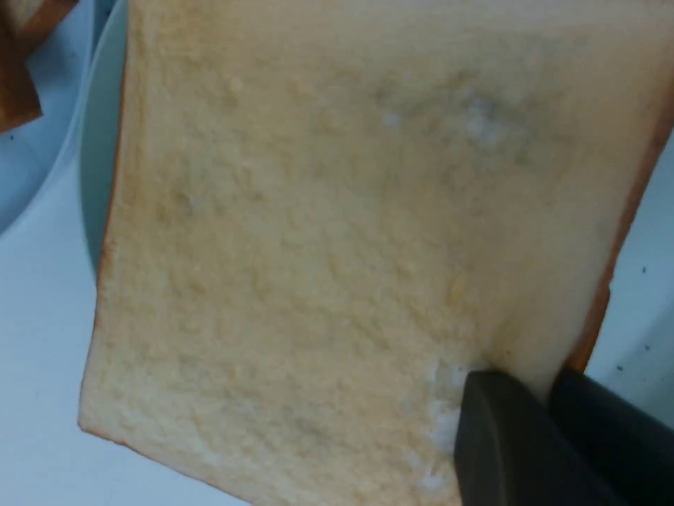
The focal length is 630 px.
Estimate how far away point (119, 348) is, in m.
0.145
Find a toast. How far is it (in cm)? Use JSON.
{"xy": [389, 153], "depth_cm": 11.5}
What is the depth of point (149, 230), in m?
0.138
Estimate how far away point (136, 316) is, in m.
0.142
